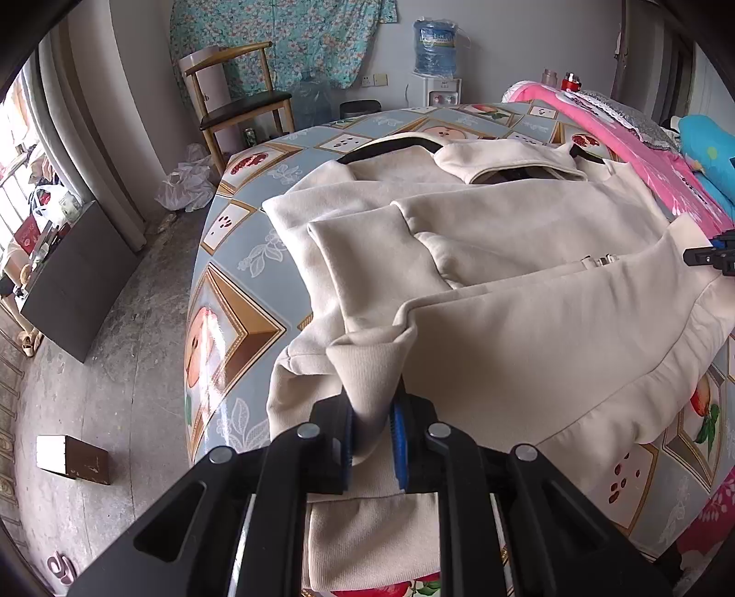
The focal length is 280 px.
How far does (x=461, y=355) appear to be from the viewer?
0.14 metres

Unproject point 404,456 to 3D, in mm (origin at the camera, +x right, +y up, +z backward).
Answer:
(10, -41, -71)

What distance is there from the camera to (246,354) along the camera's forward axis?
178 mm

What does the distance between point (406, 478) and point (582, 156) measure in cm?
49.1

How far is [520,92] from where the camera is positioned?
0.55 meters

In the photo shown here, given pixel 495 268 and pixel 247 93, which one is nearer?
pixel 495 268

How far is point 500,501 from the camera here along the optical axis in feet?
0.20

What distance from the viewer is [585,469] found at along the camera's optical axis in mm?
98

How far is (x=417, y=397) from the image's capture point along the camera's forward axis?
96 millimetres

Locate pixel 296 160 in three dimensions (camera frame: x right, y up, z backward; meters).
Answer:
(-0.097, 0.202, -0.338)

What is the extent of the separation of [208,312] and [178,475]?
2.144 ft

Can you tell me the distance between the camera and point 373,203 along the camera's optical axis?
237 mm

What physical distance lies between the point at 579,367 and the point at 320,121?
177.4 cm

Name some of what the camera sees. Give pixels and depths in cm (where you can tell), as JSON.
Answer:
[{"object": "large beige jacket", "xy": [505, 256], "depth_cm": 19.0}, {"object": "patterned bed cover", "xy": [239, 285], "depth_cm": 21.5}, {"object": "water dispenser", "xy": [437, 50]}, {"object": "wooden chair", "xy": [239, 101], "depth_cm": 101.2}, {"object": "small box", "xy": [74, 459]}, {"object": "dark cabinet", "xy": [74, 280]}]

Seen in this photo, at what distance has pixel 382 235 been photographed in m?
0.19

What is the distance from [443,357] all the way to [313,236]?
12.2 centimetres

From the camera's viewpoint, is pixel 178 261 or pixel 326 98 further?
pixel 326 98

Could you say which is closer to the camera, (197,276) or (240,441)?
(240,441)
